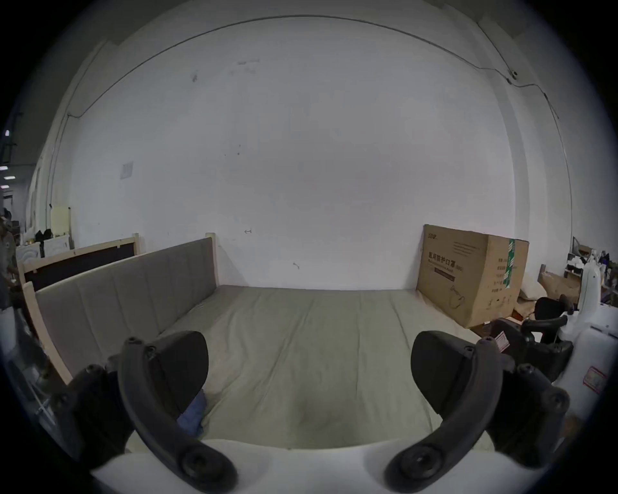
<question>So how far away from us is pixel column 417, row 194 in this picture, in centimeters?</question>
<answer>approximately 112.9 cm</answer>
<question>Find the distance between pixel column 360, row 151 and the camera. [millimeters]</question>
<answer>approximately 1084 mm</answer>
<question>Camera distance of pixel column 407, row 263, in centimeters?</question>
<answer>approximately 121.9 cm</answer>
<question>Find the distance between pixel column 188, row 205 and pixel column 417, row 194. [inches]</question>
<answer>approximately 65.6 in</answer>
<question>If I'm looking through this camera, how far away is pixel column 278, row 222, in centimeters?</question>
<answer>approximately 117.1 cm</answer>
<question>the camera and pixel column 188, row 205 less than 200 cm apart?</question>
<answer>yes</answer>
